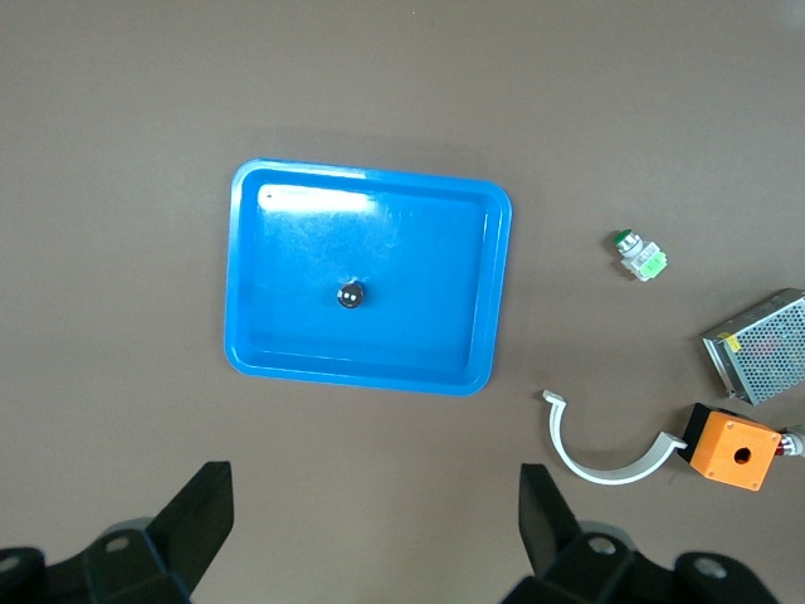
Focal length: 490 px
How about the blue tray near (493,290), does it exceed 0.6 m across?

No

Work out how far the capacitor near (350,297) is from the camera's viewpoint. In m, please. Leave out the unit.

0.575

